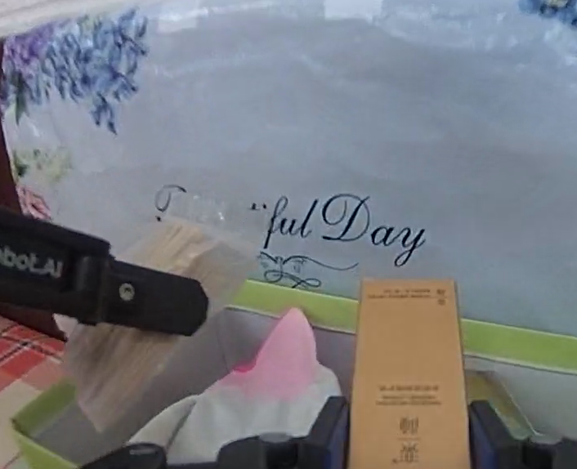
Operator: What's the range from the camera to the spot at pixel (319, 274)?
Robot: 33.2cm.
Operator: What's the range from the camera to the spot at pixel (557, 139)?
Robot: Its depth is about 23.9cm.
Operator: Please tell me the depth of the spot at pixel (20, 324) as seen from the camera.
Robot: Maybe 54.1cm.
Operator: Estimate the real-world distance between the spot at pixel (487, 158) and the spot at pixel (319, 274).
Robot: It's about 11.6cm.
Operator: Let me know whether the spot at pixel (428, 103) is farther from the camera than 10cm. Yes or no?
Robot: Yes
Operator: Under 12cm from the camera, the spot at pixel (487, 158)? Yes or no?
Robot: No
